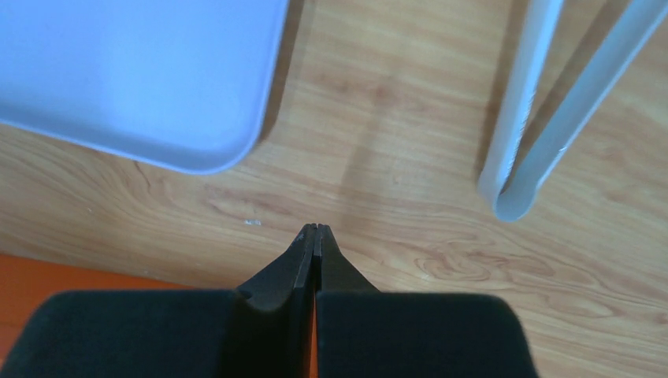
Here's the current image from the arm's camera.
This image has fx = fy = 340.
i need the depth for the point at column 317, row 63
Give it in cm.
16.1 centimeters

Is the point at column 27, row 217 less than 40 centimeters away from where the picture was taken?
yes

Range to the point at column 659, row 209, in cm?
18.2 centimeters

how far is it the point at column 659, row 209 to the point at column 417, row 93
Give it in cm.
14.8 centimeters

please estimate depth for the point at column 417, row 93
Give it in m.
0.164 meters

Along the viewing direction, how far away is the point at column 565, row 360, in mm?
226 millimeters

